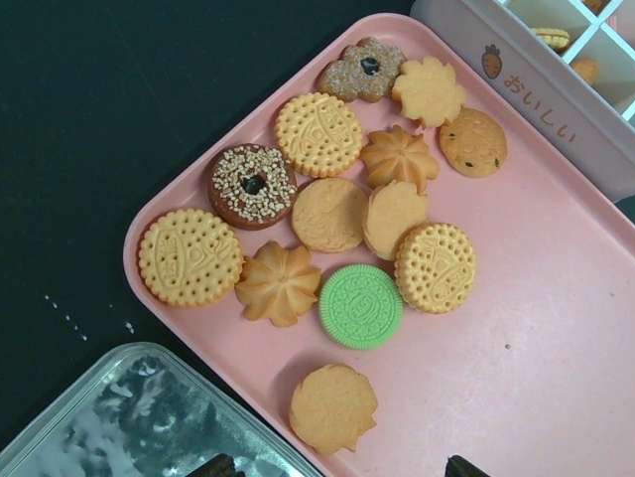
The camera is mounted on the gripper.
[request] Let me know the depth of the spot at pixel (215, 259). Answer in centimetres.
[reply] Somewhere near 21.2 centimetres.
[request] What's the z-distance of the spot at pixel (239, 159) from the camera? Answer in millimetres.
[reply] About 217 millimetres from the camera.
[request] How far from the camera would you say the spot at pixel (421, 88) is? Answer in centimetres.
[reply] 24.2 centimetres from the camera.
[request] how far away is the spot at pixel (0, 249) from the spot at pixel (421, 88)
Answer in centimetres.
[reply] It's about 23.1 centimetres.
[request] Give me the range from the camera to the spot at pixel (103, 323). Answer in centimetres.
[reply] About 21.3 centimetres from the camera.
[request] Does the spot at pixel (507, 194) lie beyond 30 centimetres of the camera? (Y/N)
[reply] N
